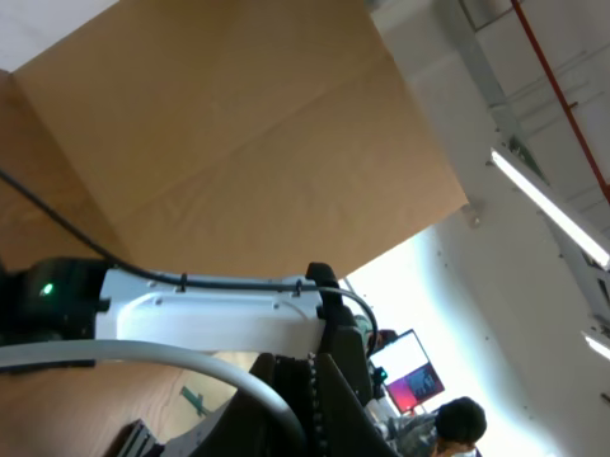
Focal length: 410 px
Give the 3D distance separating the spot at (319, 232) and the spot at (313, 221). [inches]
1.3in.
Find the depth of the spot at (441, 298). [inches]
159.5in.
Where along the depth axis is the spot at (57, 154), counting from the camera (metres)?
0.924m.
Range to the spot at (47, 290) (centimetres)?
30.0cm.
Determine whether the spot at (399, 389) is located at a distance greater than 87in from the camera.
Yes.
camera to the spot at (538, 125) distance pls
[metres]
3.064m.
